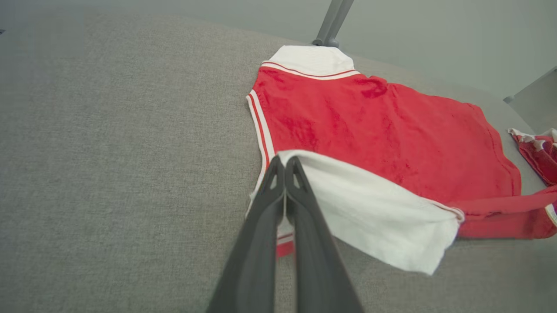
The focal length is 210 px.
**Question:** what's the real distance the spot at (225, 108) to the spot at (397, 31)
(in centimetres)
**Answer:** 71.8

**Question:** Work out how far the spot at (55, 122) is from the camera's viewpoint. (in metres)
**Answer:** 0.193

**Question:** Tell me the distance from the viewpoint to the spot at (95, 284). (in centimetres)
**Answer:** 14.4

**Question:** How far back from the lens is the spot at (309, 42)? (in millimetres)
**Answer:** 691

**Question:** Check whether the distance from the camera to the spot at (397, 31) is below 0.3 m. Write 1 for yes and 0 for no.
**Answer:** 0

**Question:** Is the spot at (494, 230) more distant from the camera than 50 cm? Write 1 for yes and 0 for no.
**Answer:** 0

